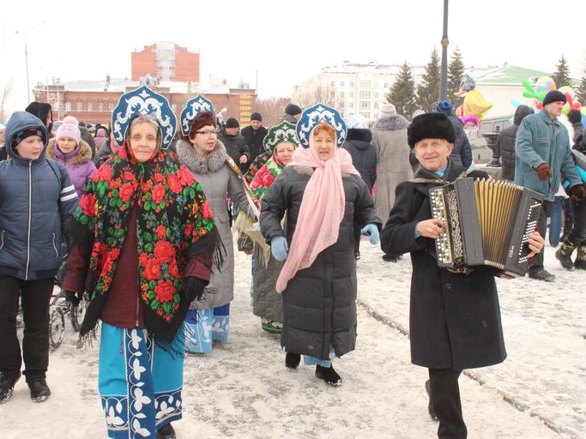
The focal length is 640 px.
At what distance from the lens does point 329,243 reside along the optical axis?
4.44 metres

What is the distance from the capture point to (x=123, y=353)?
3402 mm

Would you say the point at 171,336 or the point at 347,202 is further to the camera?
the point at 347,202

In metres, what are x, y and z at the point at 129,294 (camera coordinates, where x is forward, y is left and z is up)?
(3.38, 0.87, -0.40)

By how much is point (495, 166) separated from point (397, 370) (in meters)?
9.12

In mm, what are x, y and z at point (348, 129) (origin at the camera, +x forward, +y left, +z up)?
(8909, -783, 1270)

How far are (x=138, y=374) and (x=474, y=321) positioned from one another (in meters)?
1.79

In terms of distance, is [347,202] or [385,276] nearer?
[347,202]

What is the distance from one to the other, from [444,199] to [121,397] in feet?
6.51

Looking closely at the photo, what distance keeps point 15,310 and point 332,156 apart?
2.44 metres

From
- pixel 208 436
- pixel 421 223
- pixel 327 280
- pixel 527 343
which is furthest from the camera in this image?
pixel 527 343

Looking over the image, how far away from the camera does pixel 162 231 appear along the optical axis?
3398 mm

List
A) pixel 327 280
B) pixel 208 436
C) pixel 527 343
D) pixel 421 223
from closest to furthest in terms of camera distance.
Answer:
1. pixel 421 223
2. pixel 208 436
3. pixel 327 280
4. pixel 527 343

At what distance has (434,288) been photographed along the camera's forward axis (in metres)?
3.33

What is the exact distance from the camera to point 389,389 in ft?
14.7

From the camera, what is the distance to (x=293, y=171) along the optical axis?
4.72 metres

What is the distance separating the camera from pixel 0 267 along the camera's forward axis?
13.8 feet

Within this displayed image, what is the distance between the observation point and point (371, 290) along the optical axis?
7.23 meters

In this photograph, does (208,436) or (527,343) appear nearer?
(208,436)

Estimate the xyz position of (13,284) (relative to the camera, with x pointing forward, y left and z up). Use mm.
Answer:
(4246, 1852, -429)

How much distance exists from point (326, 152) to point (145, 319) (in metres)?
1.97

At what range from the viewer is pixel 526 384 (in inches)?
175

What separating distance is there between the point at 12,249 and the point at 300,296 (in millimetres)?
1953
